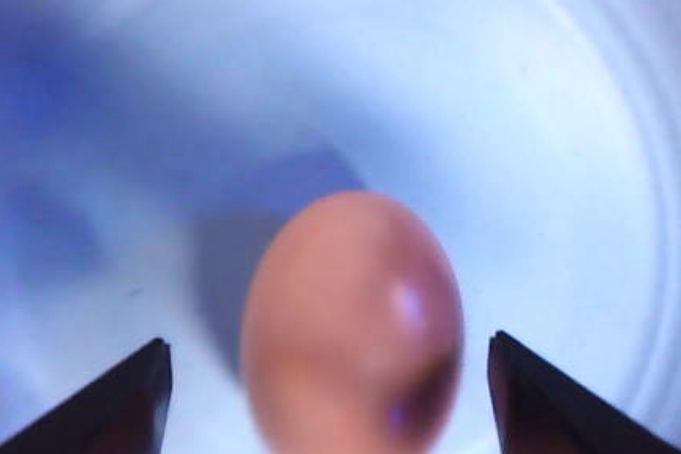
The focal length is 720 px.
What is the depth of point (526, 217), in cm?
17.2
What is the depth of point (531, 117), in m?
0.174
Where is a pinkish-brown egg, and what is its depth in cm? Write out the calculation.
Position in the image: (349, 344)
Edge pixels: (242, 342), (460, 342)
Size in the image = 460 - 242 = 218 px
Physical size ≈ 4.4 cm
Distance = focal length × physical size / size in the image = 720 × 4.4 / 218 = 14.5 cm
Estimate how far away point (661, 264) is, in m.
0.177
